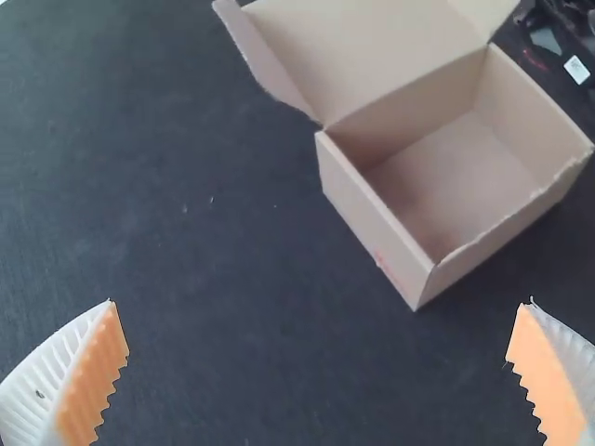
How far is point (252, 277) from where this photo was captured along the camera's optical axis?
409 mm

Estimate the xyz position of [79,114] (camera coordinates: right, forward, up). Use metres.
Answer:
(-0.271, 0.503, 0.132)

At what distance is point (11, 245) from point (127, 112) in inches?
7.50

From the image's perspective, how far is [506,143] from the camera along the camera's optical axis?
1.449 ft

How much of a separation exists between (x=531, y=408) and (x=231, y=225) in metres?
0.291

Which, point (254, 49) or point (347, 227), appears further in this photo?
point (347, 227)

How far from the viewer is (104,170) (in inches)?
18.36

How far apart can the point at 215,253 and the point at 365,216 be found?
0.443ft

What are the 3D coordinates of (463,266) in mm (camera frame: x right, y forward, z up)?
(102, 354, -24)

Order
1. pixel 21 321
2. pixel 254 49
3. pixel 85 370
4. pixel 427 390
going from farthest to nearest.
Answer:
1. pixel 21 321
2. pixel 427 390
3. pixel 254 49
4. pixel 85 370

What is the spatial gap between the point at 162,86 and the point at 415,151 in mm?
274

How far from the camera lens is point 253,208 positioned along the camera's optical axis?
43.6cm

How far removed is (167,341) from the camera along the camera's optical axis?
0.390m

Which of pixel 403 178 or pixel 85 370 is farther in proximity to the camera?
pixel 403 178

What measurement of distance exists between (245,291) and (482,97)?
10.69 inches

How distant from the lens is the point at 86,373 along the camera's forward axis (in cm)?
10.2

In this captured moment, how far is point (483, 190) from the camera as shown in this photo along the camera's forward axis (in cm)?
42.7

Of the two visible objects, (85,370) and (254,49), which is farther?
(254,49)

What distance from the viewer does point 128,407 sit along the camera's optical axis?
0.367 m

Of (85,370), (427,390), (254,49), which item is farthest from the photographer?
(427,390)

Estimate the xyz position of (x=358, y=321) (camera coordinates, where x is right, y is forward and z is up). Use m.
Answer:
(0.029, 0.389, -0.069)

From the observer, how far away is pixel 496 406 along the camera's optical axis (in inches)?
13.83

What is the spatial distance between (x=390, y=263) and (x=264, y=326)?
0.108m
